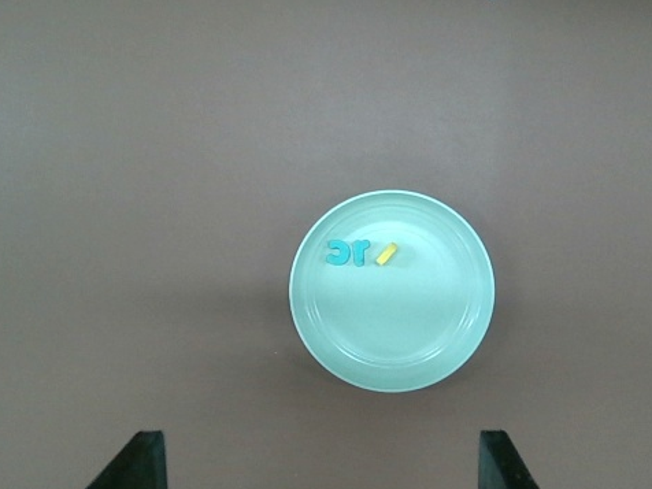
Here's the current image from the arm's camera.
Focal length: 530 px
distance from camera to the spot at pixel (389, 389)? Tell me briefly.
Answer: Roughly 51.8 cm.
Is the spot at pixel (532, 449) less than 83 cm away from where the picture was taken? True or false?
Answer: True
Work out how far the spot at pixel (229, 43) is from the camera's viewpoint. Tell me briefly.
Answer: Depth: 53.0 cm.
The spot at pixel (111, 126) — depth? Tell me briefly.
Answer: I'd estimate 54.9 cm.
